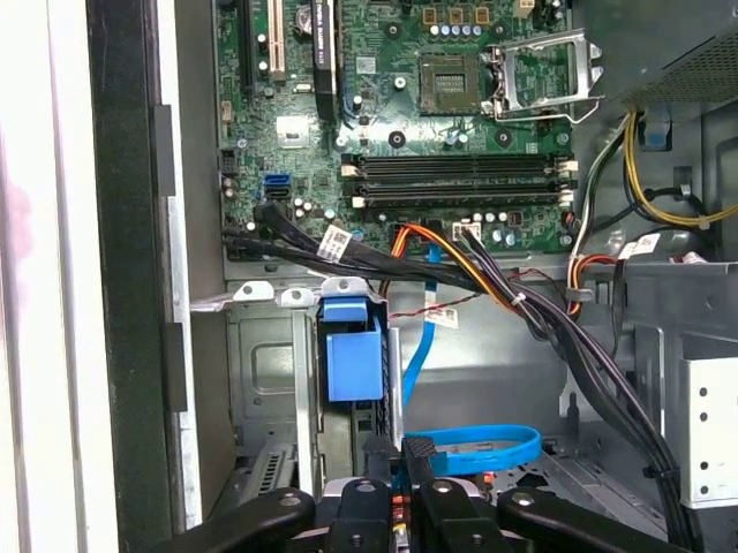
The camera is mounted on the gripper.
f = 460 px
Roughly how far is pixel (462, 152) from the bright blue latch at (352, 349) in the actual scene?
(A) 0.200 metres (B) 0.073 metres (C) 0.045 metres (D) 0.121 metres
A
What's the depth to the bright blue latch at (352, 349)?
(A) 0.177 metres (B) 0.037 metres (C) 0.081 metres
A
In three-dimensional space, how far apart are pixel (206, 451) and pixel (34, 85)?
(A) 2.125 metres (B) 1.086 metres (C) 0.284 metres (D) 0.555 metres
C
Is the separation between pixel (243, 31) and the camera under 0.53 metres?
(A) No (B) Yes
B
